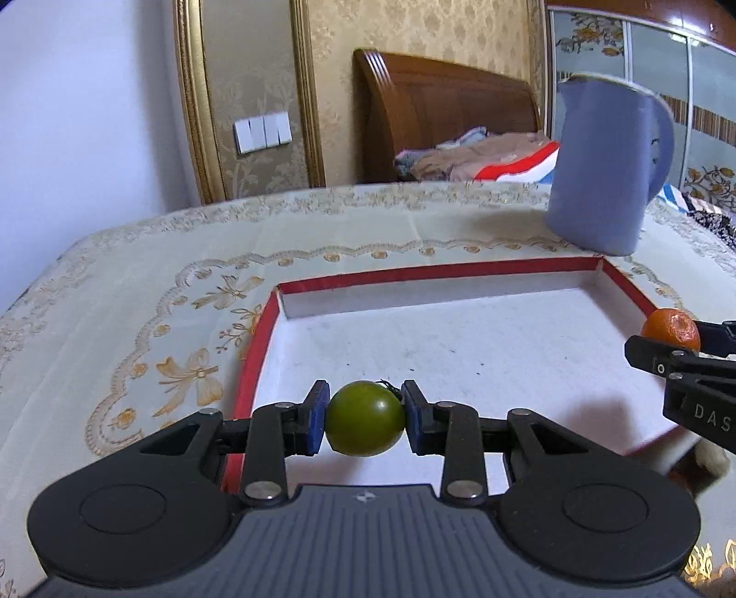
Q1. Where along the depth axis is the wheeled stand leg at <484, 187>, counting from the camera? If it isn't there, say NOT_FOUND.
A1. NOT_FOUND

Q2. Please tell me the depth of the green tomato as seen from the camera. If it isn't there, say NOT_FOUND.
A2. 0.128 metres.

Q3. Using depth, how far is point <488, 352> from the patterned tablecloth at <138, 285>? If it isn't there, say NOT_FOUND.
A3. 0.402 metres.

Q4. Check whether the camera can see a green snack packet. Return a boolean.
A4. False

